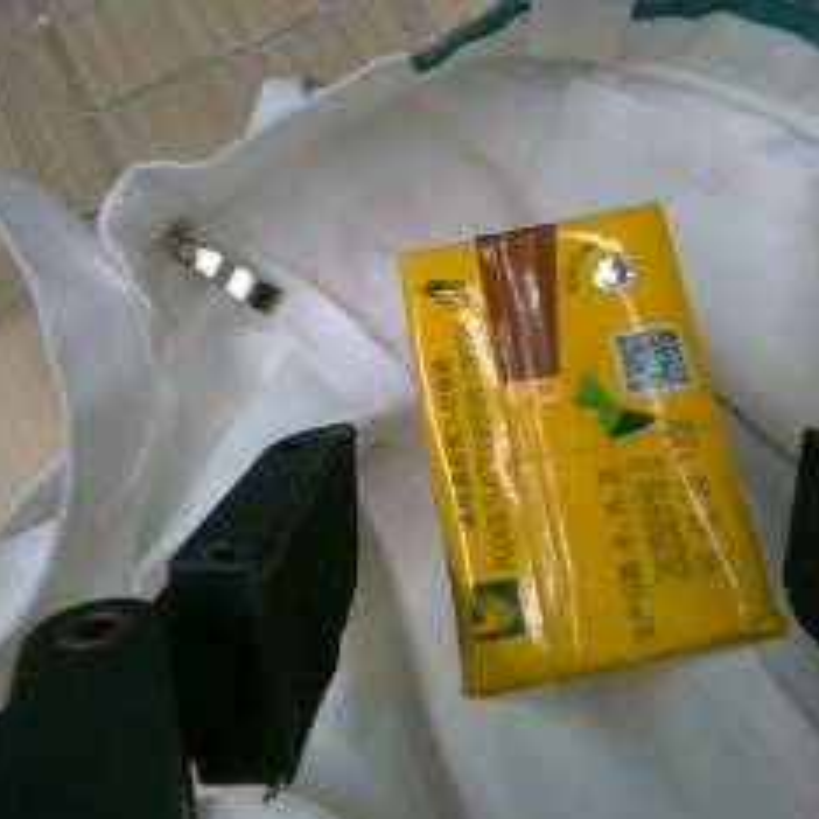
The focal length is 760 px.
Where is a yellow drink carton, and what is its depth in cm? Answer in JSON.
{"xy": [607, 568], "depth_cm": 9.9}
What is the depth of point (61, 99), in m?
0.270
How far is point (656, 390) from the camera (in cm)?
10.6
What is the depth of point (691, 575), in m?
0.097
